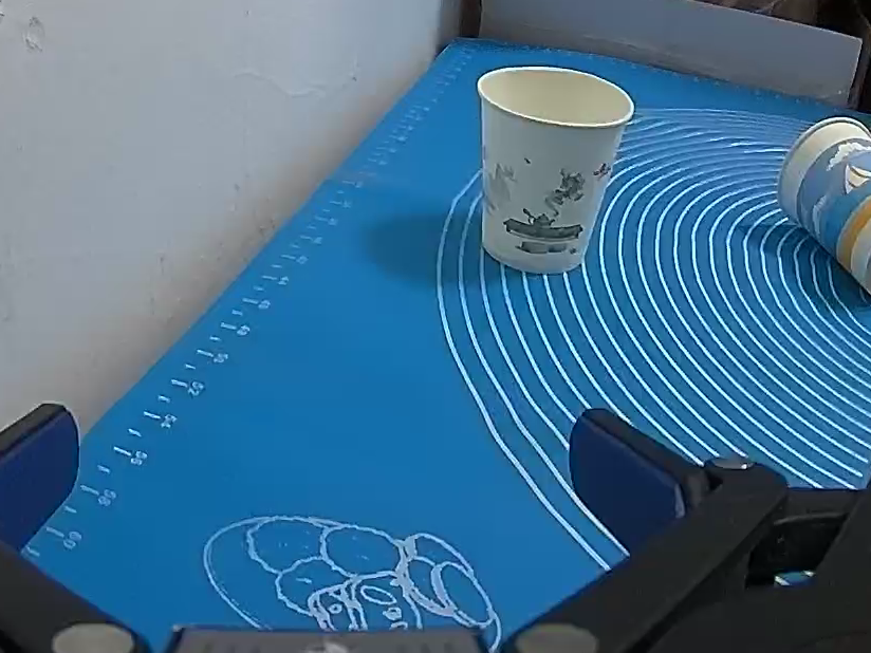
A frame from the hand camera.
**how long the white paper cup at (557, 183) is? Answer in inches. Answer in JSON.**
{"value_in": 3.8}

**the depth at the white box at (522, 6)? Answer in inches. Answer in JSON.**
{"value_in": 27.9}

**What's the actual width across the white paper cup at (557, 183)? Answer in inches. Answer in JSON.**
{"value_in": 2.2}

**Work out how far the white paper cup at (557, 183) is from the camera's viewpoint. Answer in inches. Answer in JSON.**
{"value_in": 12.9}

